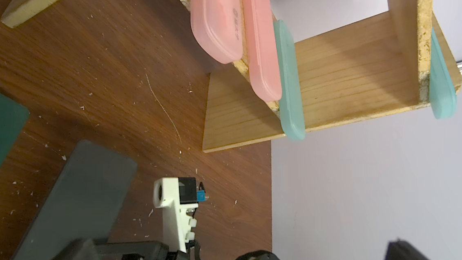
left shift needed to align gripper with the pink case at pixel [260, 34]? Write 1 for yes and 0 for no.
0
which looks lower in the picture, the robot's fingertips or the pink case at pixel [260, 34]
the robot's fingertips
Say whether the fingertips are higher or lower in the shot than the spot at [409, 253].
higher
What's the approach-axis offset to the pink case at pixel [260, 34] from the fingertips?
320 mm
